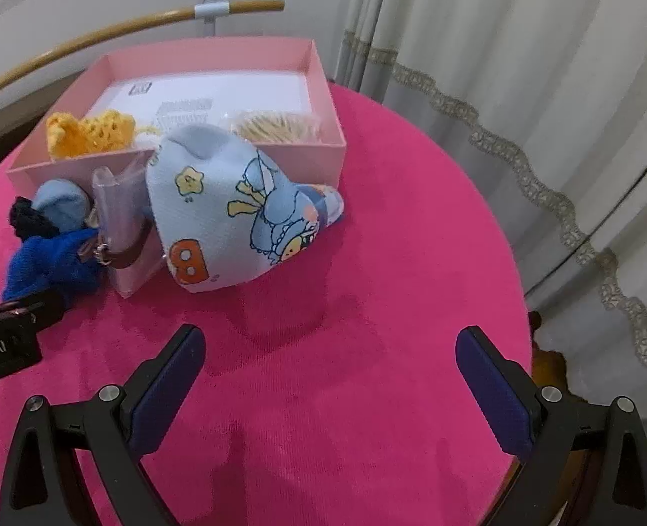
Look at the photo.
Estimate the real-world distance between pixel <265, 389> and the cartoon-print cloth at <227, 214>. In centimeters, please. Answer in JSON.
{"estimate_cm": 9.9}
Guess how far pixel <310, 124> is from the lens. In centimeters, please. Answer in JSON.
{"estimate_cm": 25.1}
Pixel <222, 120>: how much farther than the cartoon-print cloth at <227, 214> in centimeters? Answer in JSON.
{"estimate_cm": 15.3}
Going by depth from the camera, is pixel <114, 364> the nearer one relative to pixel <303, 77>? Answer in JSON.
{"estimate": true}
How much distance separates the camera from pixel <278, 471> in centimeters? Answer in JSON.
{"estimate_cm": 13.9}
